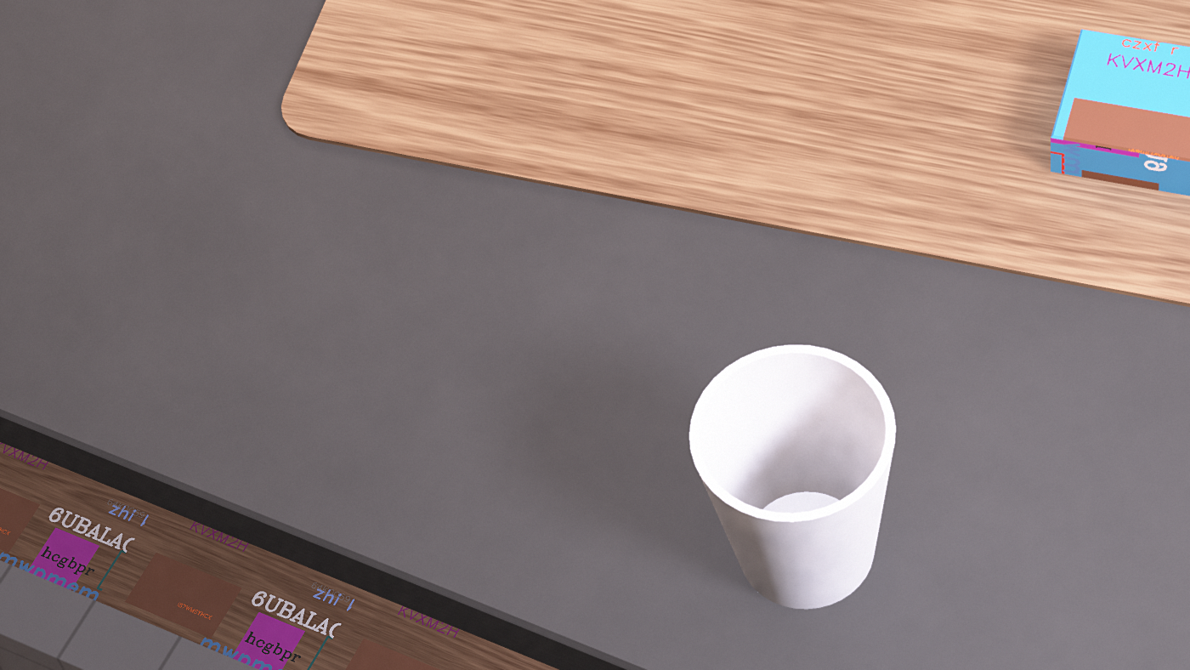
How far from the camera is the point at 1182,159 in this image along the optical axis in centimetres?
115.1

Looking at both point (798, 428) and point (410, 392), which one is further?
point (410, 392)

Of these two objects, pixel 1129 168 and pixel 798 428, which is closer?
pixel 798 428

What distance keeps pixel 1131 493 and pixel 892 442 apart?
0.116 m

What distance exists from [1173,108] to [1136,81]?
1.8cm

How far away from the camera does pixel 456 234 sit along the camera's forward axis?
120.1cm

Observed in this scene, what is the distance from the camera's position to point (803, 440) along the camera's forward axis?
1096 mm

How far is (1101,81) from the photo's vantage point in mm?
1174

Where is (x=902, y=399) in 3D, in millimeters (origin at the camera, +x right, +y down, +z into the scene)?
(110, 23, 1139)

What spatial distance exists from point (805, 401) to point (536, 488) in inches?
4.44

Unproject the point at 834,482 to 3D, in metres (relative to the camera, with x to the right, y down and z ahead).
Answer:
(0.083, 0.051, 1.109)

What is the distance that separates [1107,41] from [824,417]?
0.204 m

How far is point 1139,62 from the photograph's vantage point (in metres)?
1.176

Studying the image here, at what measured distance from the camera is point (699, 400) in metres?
1.055

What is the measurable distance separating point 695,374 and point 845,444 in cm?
8.6

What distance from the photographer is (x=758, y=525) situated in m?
1.034

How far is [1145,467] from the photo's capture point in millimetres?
1112

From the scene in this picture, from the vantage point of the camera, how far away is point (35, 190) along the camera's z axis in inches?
48.63

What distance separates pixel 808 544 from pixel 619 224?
0.196m

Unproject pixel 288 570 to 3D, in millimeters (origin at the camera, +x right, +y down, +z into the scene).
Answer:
(-208, 159, 2153)
